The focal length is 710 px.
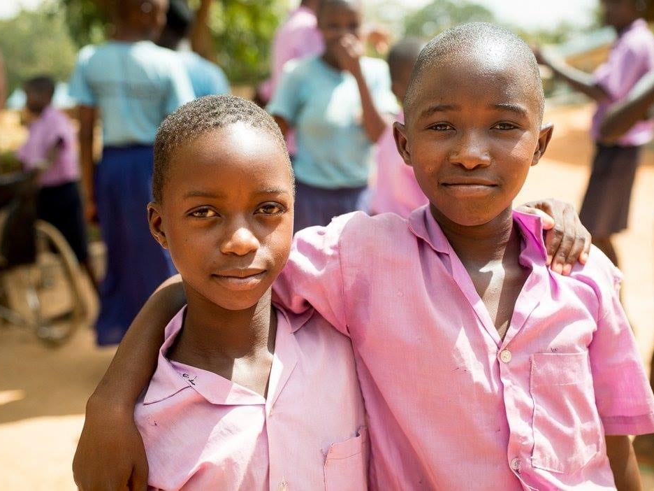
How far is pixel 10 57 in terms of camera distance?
39.9m

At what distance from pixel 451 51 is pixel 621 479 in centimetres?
109

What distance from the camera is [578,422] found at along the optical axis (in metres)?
1.60

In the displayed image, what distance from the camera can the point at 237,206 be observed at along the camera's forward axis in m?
1.47

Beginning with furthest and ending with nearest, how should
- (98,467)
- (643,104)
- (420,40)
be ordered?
(420,40) > (643,104) > (98,467)

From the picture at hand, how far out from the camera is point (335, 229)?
1.70m

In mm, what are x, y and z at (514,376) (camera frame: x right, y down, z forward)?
(407, 285, 1560)

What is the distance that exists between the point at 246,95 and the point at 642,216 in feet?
33.2

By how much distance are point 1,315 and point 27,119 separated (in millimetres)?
2455

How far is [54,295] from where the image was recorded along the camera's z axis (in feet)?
21.6

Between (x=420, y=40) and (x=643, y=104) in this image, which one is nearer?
(x=643, y=104)

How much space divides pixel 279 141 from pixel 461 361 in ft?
2.06

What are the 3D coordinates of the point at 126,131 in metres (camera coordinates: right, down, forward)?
(-1.12, -0.64, 3.96)

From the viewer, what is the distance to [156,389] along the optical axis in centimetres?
155

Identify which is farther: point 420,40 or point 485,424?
point 420,40

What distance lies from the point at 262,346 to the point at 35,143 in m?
5.06

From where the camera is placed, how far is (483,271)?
1693mm

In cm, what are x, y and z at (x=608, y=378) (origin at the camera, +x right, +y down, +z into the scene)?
(65, 31, 166)

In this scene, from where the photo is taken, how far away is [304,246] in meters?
1.70

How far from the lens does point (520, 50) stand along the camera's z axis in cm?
161

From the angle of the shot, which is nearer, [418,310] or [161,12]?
[418,310]

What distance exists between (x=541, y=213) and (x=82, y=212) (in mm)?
4872

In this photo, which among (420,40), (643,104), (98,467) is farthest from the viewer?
(420,40)
